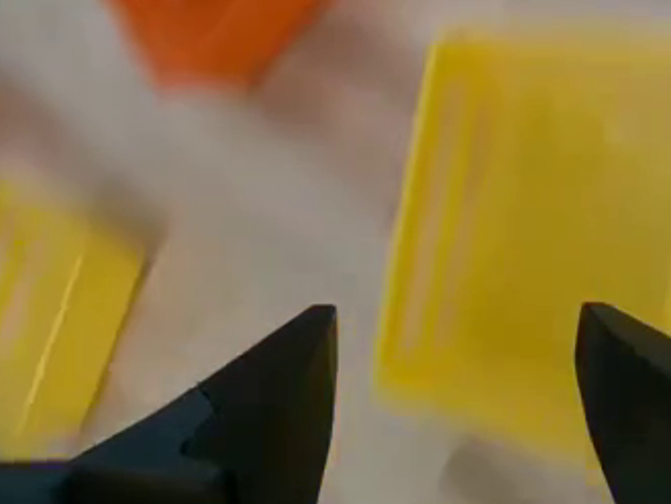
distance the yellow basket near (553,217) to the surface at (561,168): 2.3 cm
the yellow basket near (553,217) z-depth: 29.5 cm
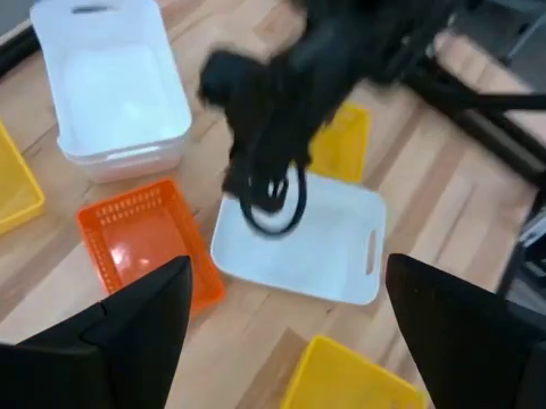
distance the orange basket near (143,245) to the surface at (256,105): 27.7 cm
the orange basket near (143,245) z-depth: 44.6 cm
